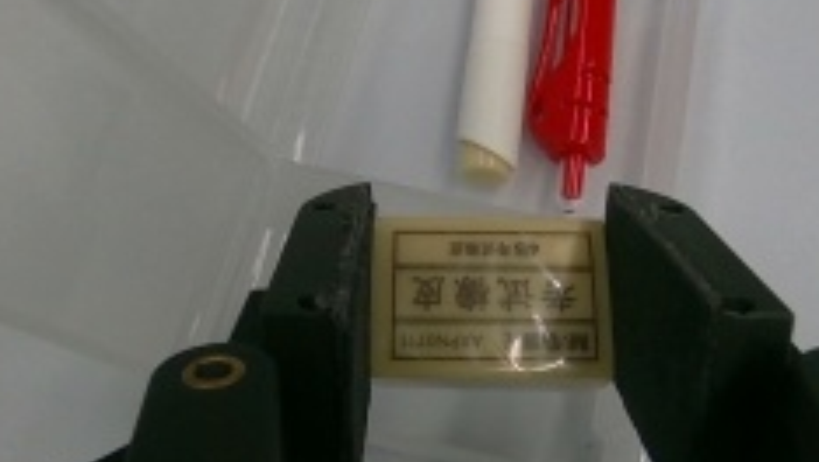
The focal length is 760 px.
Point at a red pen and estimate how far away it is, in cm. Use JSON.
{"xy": [579, 40], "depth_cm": 16.0}
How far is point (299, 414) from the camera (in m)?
0.07
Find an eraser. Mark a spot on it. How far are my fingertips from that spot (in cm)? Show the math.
Where the fingertips would meet: pixel (488, 246), depth ≈ 11.4 cm
Eraser: pixel (491, 313), depth ≈ 9.6 cm
Ahead = object depth − fingertip depth = 9.6 − 11.4 = -1.8 cm
Right of the fingertips ≈ -0.1 cm
Down from the fingertips ≈ 0.7 cm
Total distance = √(ahead² + right² + down²) = √((-1.8)² + (-0.1)² + 0.7²) = 1.9 cm
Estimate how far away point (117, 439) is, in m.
0.14
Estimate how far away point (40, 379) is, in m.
0.14
